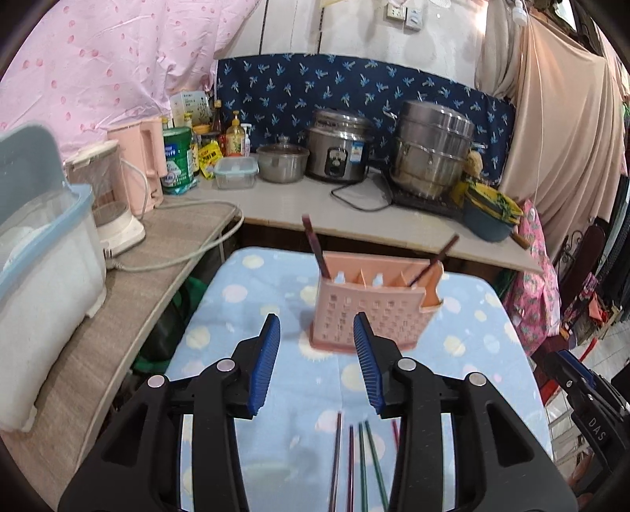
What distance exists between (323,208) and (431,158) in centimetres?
37.9

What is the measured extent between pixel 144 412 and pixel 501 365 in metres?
0.53

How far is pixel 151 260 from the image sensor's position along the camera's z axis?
38.4 centimetres

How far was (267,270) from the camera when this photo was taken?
50.4 centimetres

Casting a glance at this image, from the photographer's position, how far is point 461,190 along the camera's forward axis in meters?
0.82

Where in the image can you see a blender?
(106, 189)

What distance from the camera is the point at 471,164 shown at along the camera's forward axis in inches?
29.61

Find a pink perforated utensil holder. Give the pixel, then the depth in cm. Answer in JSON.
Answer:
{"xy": [370, 303], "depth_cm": 29.7}

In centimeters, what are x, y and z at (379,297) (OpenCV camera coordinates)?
(7.9, 5.3, 29.0)

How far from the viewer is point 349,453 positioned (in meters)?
0.23

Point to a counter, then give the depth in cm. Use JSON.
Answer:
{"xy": [354, 217], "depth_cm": 66.4}

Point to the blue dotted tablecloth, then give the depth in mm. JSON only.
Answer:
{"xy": [244, 315], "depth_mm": 399}

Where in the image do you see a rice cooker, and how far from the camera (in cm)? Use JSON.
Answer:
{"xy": [339, 146], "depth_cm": 75.8}

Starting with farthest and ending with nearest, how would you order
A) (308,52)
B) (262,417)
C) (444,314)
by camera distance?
(308,52), (444,314), (262,417)

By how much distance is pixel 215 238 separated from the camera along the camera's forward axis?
0.48 m

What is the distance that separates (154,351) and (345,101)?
1120mm

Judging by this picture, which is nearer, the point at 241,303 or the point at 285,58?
the point at 241,303

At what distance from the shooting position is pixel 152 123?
403 mm

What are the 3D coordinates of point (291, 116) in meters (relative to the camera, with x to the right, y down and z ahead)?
(-0.113, -0.636, 0.978)

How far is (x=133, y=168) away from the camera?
386 millimetres

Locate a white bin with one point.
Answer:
(39, 256)

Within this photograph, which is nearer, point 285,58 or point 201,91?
point 285,58

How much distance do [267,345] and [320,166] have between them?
0.81 metres
